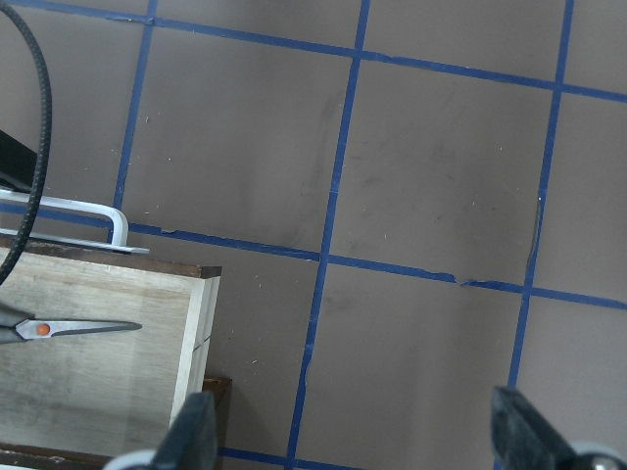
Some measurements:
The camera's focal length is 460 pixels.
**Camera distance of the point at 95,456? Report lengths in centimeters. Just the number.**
32.5

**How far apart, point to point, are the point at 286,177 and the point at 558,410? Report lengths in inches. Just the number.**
16.3

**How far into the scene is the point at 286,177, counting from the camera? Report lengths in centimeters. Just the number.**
52.3

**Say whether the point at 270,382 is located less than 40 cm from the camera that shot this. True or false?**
false

